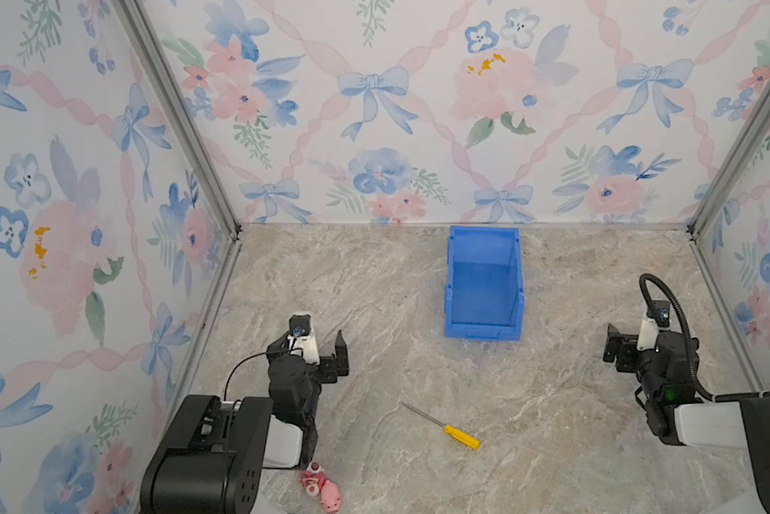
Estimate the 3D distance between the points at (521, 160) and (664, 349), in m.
0.55
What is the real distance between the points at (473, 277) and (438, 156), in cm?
28.7
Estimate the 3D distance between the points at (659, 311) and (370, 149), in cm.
68.0
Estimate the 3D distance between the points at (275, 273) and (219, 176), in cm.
26.4
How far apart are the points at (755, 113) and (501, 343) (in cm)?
70.0
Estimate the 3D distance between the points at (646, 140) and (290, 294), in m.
0.86
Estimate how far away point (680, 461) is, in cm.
86.8
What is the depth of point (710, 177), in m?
1.14
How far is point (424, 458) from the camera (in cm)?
87.0
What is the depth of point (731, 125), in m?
1.03
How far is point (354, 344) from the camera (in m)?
1.02
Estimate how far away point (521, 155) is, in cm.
110.2
